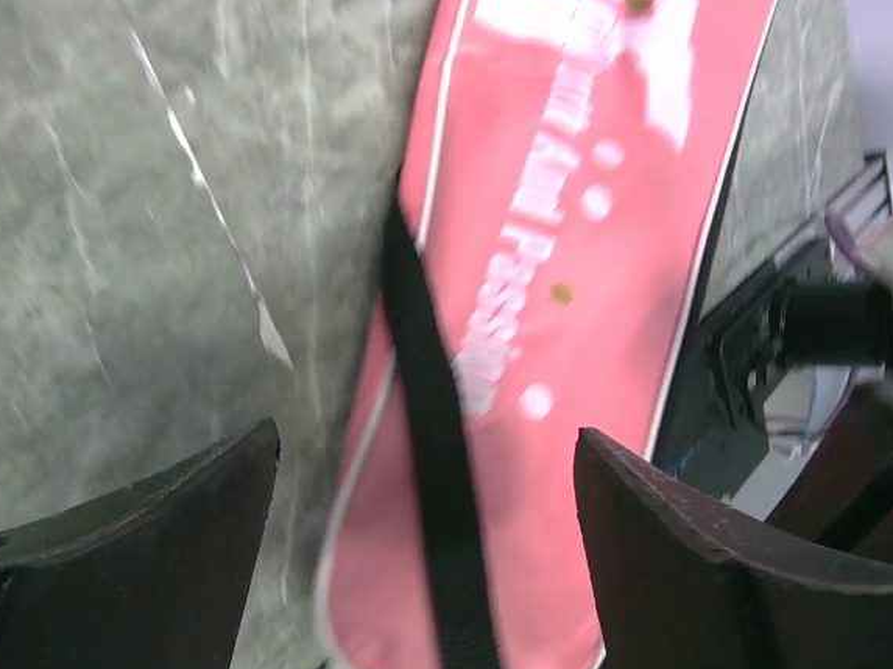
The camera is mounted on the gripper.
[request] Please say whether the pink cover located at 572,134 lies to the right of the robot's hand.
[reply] yes
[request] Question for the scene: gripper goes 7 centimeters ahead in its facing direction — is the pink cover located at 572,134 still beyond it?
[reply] yes
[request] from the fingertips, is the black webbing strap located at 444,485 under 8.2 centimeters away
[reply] yes
